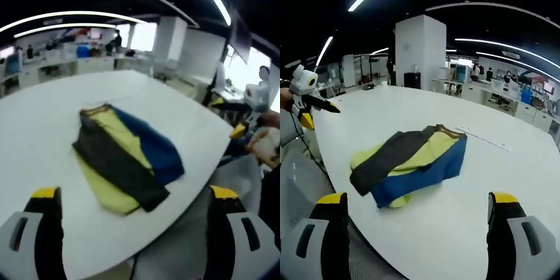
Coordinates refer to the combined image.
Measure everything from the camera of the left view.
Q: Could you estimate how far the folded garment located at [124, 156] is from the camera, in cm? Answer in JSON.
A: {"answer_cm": 35.5}
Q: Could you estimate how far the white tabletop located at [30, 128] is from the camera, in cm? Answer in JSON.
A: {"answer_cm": 35.4}
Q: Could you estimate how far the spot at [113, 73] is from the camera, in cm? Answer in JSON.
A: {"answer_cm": 102.4}
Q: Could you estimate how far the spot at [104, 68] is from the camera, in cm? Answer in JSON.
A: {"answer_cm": 215.8}
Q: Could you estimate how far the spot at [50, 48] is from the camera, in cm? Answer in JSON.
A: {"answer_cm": 300.3}
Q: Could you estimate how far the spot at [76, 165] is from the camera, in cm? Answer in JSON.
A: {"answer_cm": 30.6}
